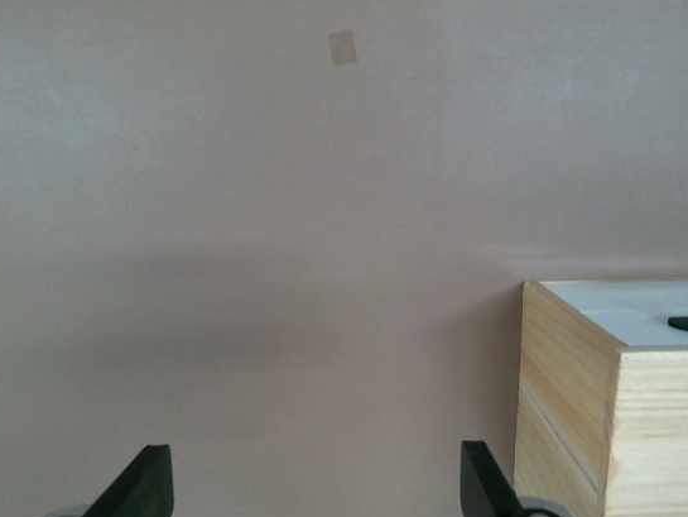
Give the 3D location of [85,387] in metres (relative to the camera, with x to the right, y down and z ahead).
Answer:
(-0.290, 0.145, 0.546)

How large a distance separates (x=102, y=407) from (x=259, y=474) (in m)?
0.194

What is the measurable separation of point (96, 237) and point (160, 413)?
20.8cm

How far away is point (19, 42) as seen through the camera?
0.478m

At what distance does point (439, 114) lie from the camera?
0.490 meters

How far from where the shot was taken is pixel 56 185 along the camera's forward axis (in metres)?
0.502

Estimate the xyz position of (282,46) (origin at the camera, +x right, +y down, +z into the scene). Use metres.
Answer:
(-0.060, -0.205, 0.476)

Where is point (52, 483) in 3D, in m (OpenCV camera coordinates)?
(-0.342, 0.263, 0.567)

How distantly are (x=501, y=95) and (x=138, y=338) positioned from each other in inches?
18.06

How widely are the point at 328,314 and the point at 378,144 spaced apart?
7.28 inches

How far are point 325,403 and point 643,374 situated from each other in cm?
33.1

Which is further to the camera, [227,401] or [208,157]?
[227,401]

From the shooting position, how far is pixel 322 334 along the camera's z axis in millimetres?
534

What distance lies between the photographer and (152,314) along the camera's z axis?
20.81 inches

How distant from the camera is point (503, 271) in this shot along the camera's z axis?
0.524 m

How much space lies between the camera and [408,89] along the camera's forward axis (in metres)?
0.484

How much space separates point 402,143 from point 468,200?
91mm

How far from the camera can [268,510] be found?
579 mm

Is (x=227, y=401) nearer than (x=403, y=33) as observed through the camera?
No

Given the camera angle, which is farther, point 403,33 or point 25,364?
point 25,364

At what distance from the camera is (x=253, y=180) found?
19.72 inches
